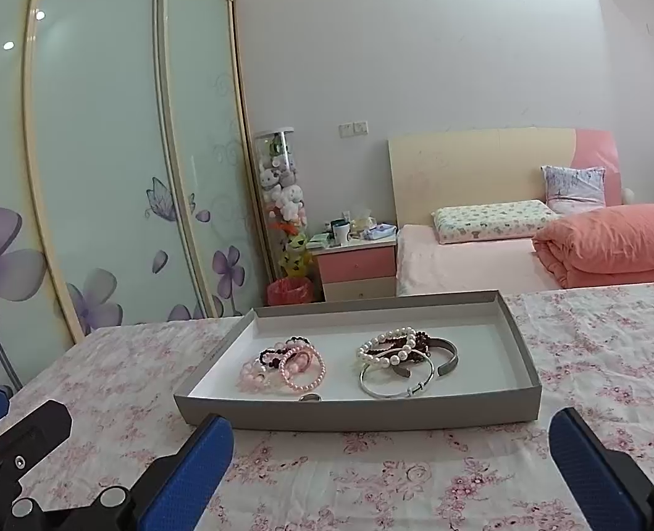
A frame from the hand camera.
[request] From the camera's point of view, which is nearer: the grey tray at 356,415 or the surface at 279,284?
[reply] The nearer one is the grey tray at 356,415.
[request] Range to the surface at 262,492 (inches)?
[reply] The surface at 262,492 sits about 9.5 inches away.
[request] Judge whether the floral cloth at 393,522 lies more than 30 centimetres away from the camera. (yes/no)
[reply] no
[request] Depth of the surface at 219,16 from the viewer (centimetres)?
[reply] Looks like 198.3 centimetres.
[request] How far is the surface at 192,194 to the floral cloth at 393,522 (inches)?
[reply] Roughly 69.5 inches.
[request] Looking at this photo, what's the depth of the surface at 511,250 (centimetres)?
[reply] Around 157.7 centimetres.
